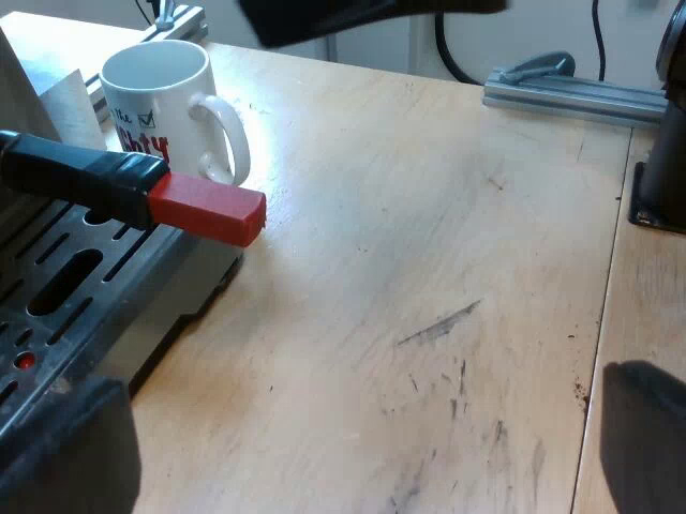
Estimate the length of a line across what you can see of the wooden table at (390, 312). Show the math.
Physical span ~ 24.3 cm
Edges: (230, 287), (596, 344)
Apparent span = sqrt((596 - 230)**2 + (344 - 287)**2) = 370 px
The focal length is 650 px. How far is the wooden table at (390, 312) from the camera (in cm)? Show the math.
Distance from the camera = focal length * physical span / apparent span = 650 * 24.3 / 370 = 42.7 cm
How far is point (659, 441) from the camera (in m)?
0.101
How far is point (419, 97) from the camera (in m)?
0.630
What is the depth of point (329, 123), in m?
0.600
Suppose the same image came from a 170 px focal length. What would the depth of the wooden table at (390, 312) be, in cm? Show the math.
Distance from the camera = focal length * physical span / apparent span = 170 * 24.3 / 370 = 11.2 cm
